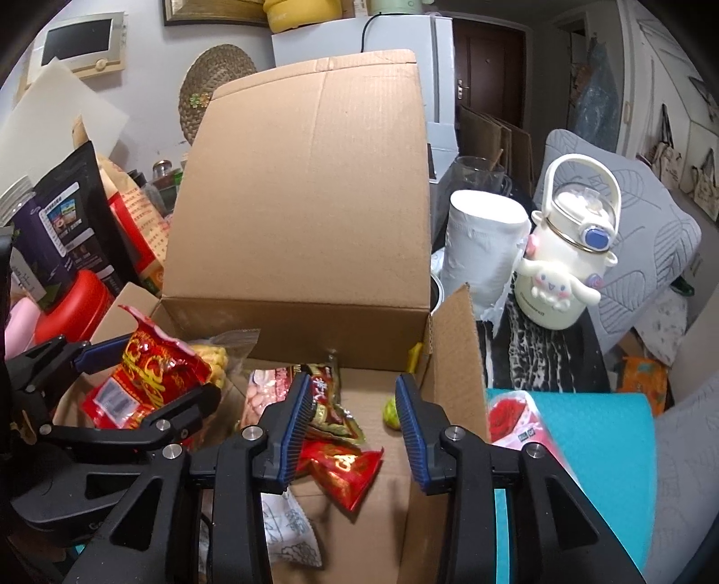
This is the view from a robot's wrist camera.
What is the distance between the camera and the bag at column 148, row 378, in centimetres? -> 11.5 centimetres
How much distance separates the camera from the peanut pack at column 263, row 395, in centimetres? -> 18.1 centimetres
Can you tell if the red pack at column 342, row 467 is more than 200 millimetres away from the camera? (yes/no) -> no
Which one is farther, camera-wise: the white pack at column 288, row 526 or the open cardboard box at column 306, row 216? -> the open cardboard box
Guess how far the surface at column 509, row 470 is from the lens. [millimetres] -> 63 millimetres
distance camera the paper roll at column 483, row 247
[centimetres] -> 22.4 centimetres
